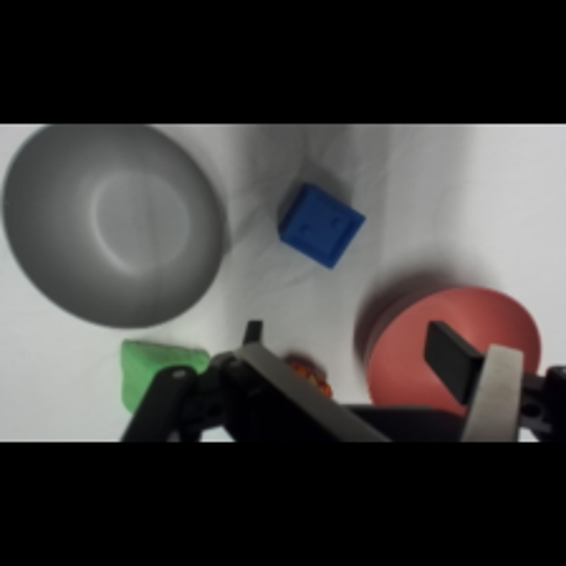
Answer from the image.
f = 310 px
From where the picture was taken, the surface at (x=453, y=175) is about 31 cm away.
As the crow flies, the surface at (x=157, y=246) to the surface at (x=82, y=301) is 9 cm.
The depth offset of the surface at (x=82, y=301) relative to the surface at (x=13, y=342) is -6 cm.
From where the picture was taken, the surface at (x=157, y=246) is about 32 cm away.
